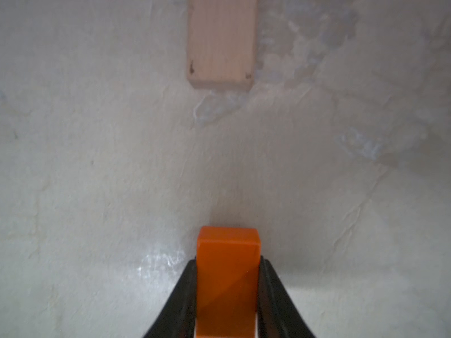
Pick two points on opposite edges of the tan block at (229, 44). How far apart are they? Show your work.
Physical span ~ 3.0 cm
Opposite edges: (186, 43), (256, 45)
Span in pixels = sqrt((256 - 186)**2 + (45 - 43)**2) = 70 px
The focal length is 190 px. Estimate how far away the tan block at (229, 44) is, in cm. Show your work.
Depth = focal length * physical span / span in pixels = 190 * 3.0 / 70 = 8.1 cm
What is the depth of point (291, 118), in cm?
9.9
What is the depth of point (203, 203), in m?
0.103
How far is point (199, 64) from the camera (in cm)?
8.3
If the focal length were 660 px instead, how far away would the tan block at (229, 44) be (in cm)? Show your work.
Depth = focal length * physical span / span in pixels = 660 * 3.0 / 70 = 28.3 cm
